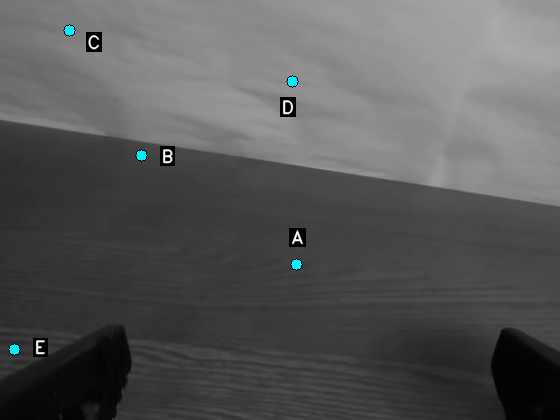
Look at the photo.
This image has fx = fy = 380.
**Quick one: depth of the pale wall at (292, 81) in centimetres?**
Around 58.2 cm.

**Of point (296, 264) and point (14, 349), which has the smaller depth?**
Point (14, 349).

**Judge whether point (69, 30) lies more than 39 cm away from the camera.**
Yes.

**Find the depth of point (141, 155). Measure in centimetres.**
Around 59.1 cm.

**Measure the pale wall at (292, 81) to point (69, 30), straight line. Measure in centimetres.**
Around 33.0 cm.

